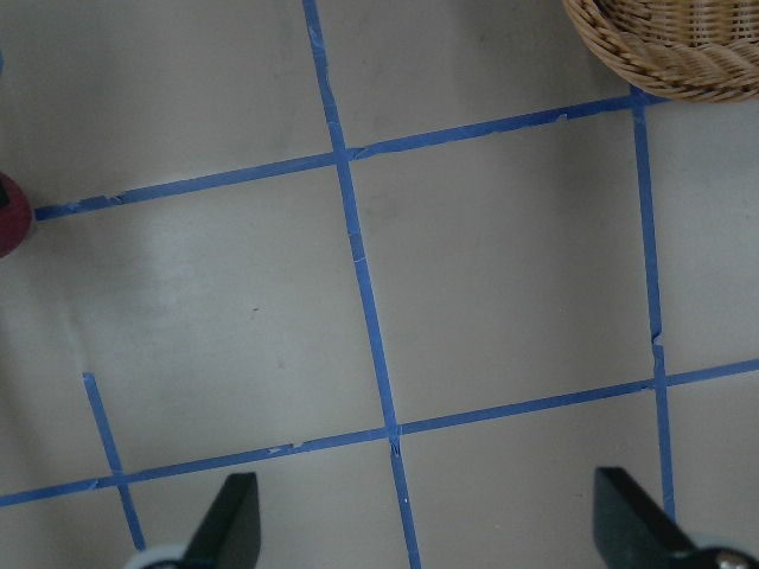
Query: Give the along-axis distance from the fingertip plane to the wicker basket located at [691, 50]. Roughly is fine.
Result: 10 inches
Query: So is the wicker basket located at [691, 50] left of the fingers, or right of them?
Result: right
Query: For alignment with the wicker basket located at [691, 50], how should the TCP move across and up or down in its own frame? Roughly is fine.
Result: 8 inches right and 8 inches up
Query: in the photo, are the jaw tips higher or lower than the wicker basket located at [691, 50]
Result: lower
